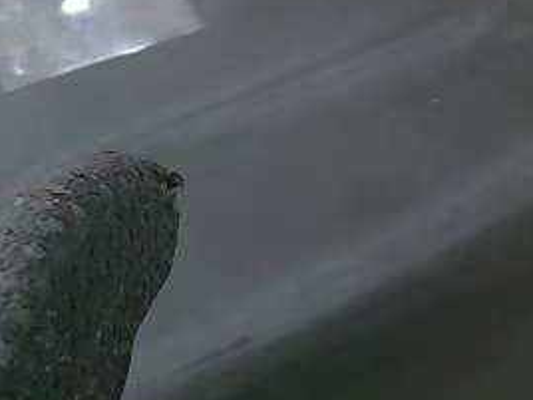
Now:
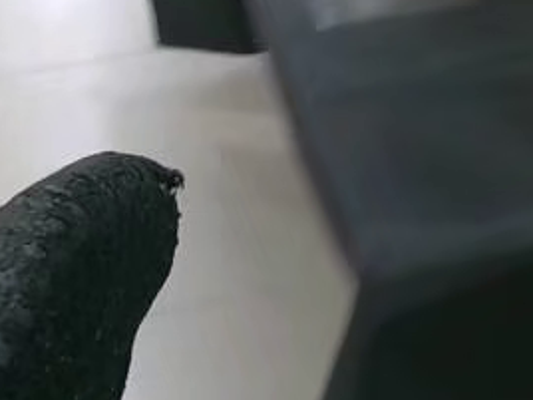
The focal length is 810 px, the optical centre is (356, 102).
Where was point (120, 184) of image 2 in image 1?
on the gripper
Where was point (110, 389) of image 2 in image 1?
on the gripper
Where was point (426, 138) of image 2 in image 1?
hidden
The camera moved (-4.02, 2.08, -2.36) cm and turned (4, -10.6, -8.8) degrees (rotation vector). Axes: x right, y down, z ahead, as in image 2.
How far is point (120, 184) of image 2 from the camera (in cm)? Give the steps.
Match in image 1: it moves with the camera, so can't triangulate
Estimated depth ≈ 9.0 cm
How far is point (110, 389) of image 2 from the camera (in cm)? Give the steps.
Match in image 1: it moves with the camera, so can't triangulate
Estimated depth ≈ 8.1 cm
